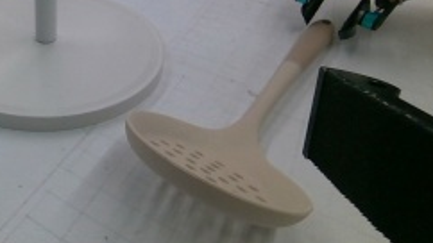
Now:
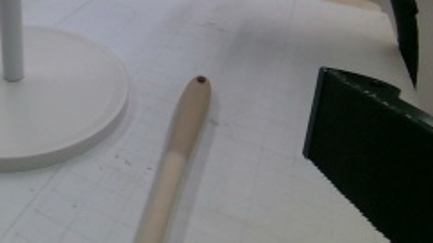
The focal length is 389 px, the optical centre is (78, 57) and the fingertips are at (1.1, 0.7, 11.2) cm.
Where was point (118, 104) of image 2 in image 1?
[153, 71]
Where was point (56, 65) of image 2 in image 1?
[89, 29]
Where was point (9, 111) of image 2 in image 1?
[41, 72]
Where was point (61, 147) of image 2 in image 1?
[93, 110]
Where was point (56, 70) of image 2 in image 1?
[89, 34]
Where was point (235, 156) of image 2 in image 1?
[275, 129]
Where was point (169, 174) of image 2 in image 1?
[204, 143]
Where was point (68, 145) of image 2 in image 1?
[101, 108]
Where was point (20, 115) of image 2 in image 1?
[52, 76]
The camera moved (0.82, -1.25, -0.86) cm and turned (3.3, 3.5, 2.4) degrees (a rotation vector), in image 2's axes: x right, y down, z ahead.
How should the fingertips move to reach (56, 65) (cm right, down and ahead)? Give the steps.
Same point in image 1: (89, 29)
Lens distortion: small
Without the rotation = (89, 29) rotated by (-3.3, -3.5, -2.4) degrees = (65, 52)
Disparity in y = 52 − 65 = -13 px
Pixels from centre = 52 − 57 = -5 px
Depth = (focal length × move down − pixels from centre × move ahead) ÷ disparity = (389 × (-1.25) − (-5) × (-0.86)) ÷ (-13) = (-486.25 − 4.3) ÷ (-13) = -490.55 ÷ (-13) = 37.7 cm
Right of the camera = (x − centre x) × depth ÷ focal length = (56 − 78) × 37.7 ÷ 389 = -2.1 cm
Down from the camera = (y − centre y) × depth ÷ focal length = (65 − 57) × 37.7 ÷ 389 = 0.8 cm
Offset = (right, down, depth) − fingertips = (-2.1, 0.8, 37.7) − (1.1, 0.7, 11.2) = (-3.2, 0.1, 26.5) cm
Would closing now pinch that exact spot? no
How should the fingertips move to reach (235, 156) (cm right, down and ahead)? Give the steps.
Same point in image 1: (275, 129)
Lens distortion: small
Without the rotation = (275, 129) rotated by (-3.3, -3.5, -2.4) degrees = (251, 142)
Disparity in x = 251 − 235 = 16 px
Pixels from centre = 251 − 78 = 173 px
Depth = (focal length × move right − pixels from centre × move ahead) ÷ disparity = (389 × 0.82 − 173 × (-0.86)) ÷ 16 = (318.98 − (-148.78)) ÷ 16 = 467.76 ÷ 16 = 29.2 cm
Right of the camera = (x − centre x) × depth ÷ focal length = (235 − 78) × 29.2 ÷ 389 = 11.8 cm
Down from the camera = (y − centre y) × depth ÷ focal length = (156 − 57) × 29.2 ÷ 389 = 7.4 cm
Offset = (right, down, depth) − fingertips = (11.8, 7.4, 29.2) − (1.1, 0.7, 11.2) = (10.7, 6.7, 18.0) cm
Would closing now pinch that exact spot? no
